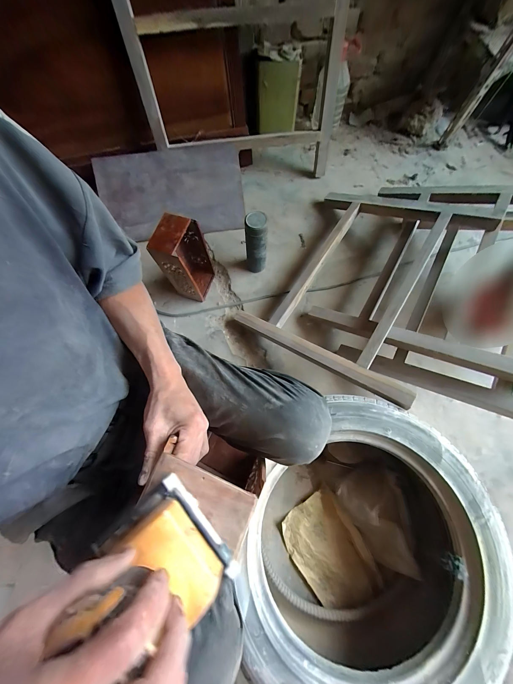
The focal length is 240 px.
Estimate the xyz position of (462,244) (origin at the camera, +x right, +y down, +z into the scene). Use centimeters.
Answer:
(81.5, -38.3, 94.0)

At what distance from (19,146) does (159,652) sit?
36.5 centimetres

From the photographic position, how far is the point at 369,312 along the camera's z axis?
0.715 metres

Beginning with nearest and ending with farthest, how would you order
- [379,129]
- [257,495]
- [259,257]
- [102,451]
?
[257,495]
[102,451]
[259,257]
[379,129]

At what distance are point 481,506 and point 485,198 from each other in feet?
3.107

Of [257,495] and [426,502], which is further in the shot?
[426,502]

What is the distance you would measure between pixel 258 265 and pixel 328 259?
273mm

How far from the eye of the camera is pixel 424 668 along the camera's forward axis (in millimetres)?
433

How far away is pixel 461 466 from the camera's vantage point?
50.8 centimetres

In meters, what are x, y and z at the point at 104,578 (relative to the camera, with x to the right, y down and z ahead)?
(-0.105, 0.163, 0.164)

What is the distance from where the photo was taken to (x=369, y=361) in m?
0.617

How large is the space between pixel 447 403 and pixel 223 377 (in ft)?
2.528

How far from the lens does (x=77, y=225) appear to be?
250mm

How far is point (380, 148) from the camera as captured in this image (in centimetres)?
117.6

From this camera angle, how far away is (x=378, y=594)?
0.594 metres

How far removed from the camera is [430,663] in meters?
0.436

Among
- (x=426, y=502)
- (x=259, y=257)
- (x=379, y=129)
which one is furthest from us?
(x=379, y=129)

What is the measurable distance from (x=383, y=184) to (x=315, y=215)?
394 mm

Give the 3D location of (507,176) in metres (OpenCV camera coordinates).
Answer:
(1.119, -0.737, 1.063)

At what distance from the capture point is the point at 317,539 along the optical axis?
2.129 ft

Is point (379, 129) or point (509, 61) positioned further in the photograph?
point (379, 129)

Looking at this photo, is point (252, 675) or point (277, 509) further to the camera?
point (277, 509)

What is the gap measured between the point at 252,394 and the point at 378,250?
899mm
